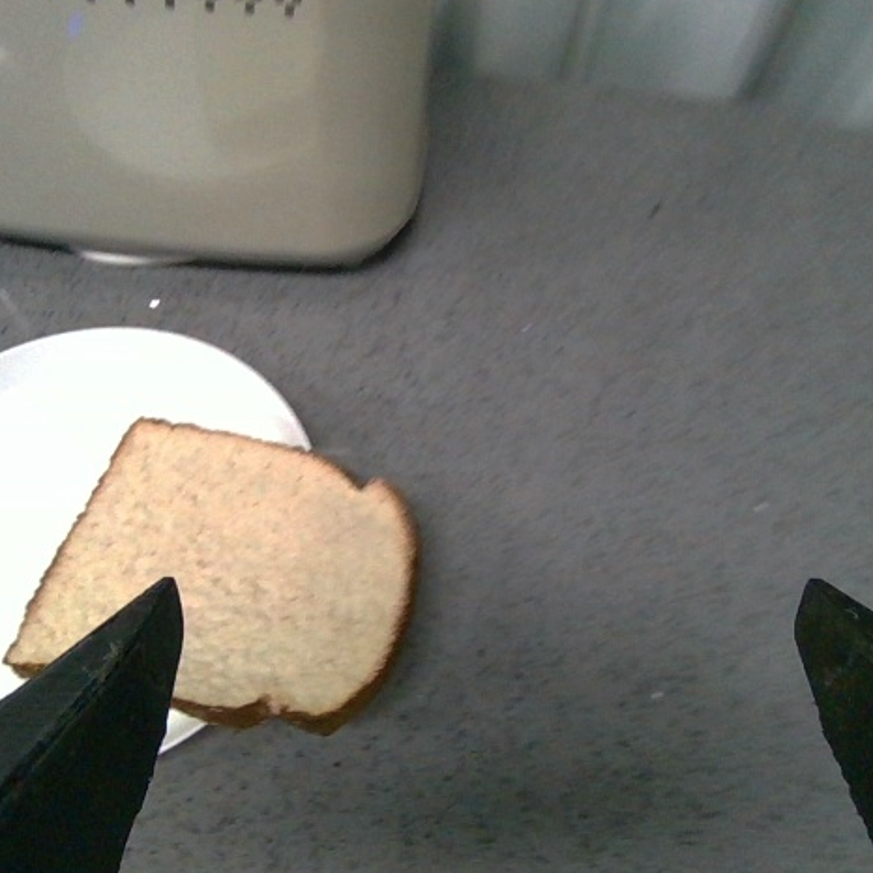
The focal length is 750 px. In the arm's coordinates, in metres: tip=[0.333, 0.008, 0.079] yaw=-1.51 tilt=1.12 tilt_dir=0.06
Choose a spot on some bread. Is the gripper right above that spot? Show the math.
Bread: pixel (291, 559)
Going straight down, the gripper lands at: (428, 801)
Error right in the picture ~ -0.051 m
Error up in the picture ~ 0.073 m
Picture right, in the arm's axes = (cos(yaw), sin(yaw)) = (cos(-1.51), sin(-1.51)) = (0.061, -0.998)
Picture up, in the arm's axes = (-sin(yaw), cos(yaw)) = (0.998, 0.061)
Move = error right * picture right + error up * picture up = -0.051 * (0.061, -0.998) + 0.073 * (0.998, 0.061) = (0.070, 0.055) m
New position = tip + move = (0.333, 0.008) + (0.070, 0.055) = (0.403, 0.063) m
Distance to move = sqrt(0.070**2 + 0.055**2) = 0.089 m
Lined up (within 0.02 m)? 0.089 >= 0.02, so no
